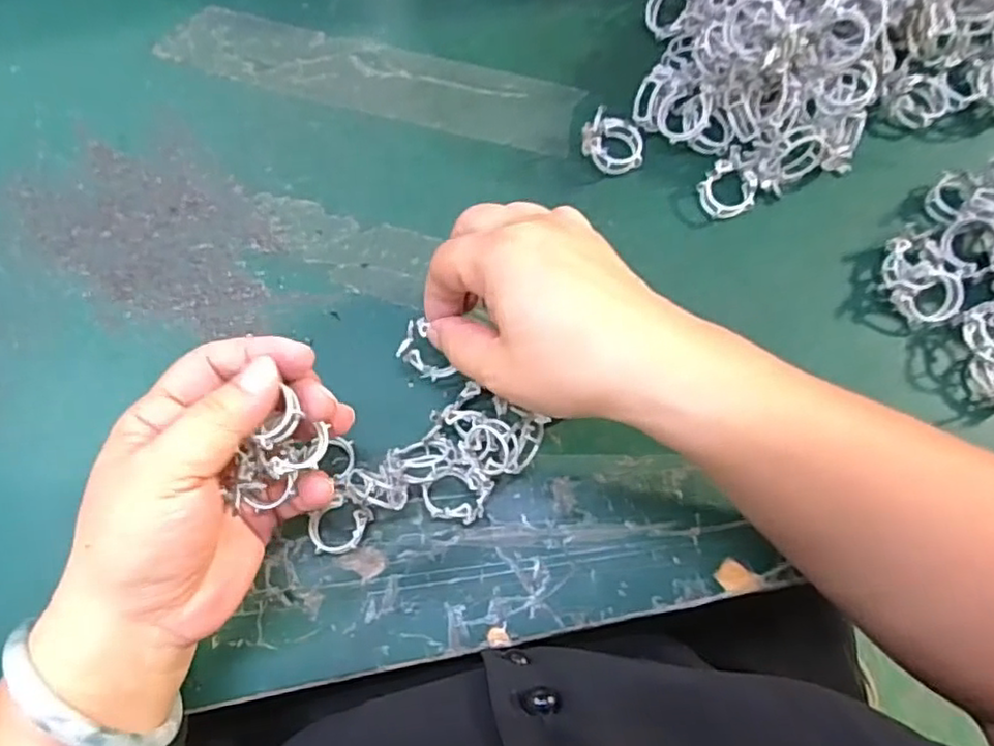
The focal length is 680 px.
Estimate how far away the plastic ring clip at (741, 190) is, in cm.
34.9
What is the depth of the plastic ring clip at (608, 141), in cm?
35.5
